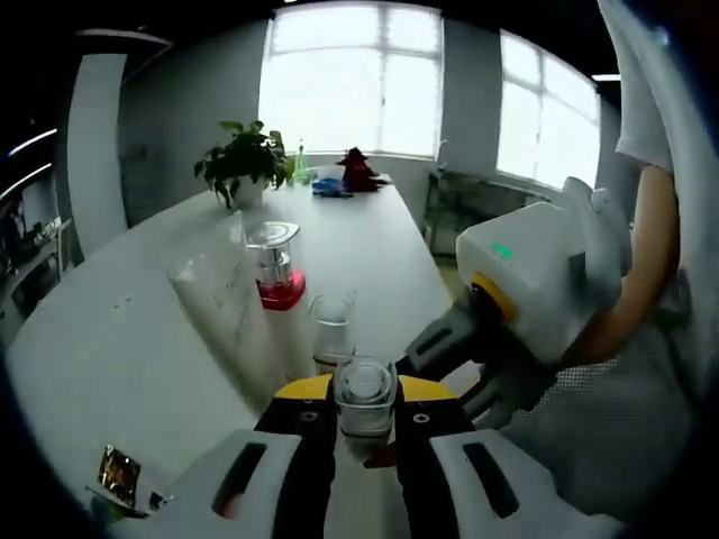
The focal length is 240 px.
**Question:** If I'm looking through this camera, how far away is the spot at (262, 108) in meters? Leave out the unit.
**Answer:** 1.8

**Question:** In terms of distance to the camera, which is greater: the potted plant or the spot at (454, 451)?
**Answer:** potted plant

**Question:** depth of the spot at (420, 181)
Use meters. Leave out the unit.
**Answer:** 2.1

